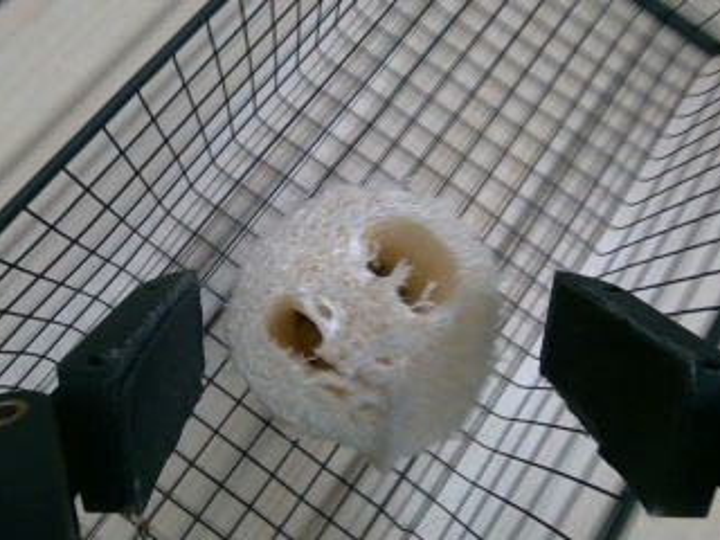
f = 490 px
Checking: how far is point (662, 417) from my camera right now? Roughly is fine. The range from the camera to point (662, 417) is 71 mm.
Tell me the distance from the viewpoint to point (145, 518). Roughly is fine. The photo places point (145, 518) at a depth of 160 mm.
Say the depth of point (696, 412). Roughly is fine. Relative to the camera, point (696, 412) sits at a depth of 67 mm.
Can you measure point (529, 244) to point (662, 417)? Roughly is fine. The distance of point (529, 244) from point (662, 417) is about 139 mm.
how far away is point (529, 244) from the camera in this shot
Roughly is fine. The estimated depth of point (529, 244) from the camera is 204 mm.
